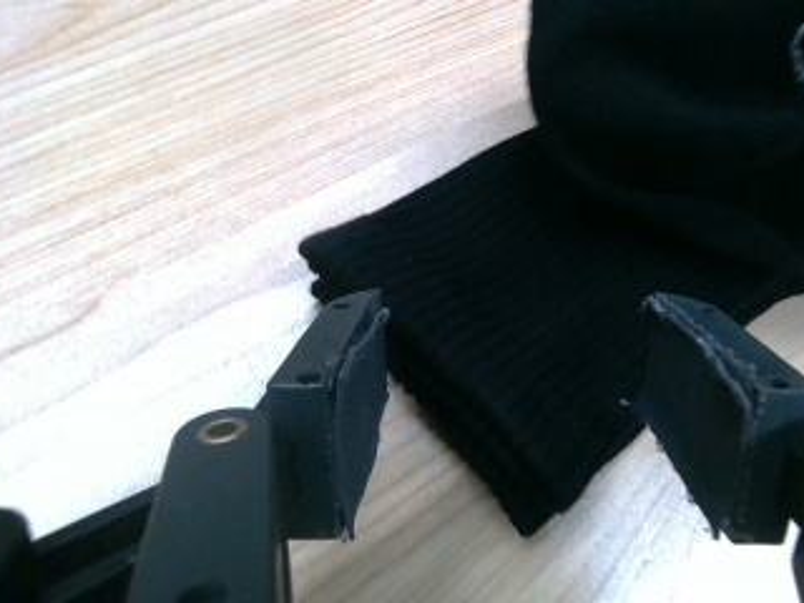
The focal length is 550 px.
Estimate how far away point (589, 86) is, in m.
0.108
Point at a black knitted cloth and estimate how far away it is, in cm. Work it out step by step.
Location: (694, 187)
Edges: (406, 386), (791, 55)
Span in pixels = sqrt((791 - 406)^2 + (386 - 55)^2) = 508 px
Real span: about 9.5 cm
Depth = focal length * real span / span in pixels = 550 * 9.5 / 508 = 10.3 cm
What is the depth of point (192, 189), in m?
0.138
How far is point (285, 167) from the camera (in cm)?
14.4
